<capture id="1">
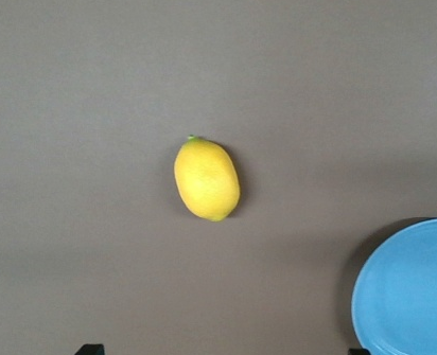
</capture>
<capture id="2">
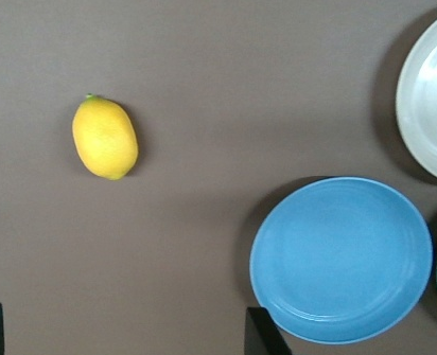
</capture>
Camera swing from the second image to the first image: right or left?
Left.

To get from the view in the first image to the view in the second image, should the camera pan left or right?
Right.

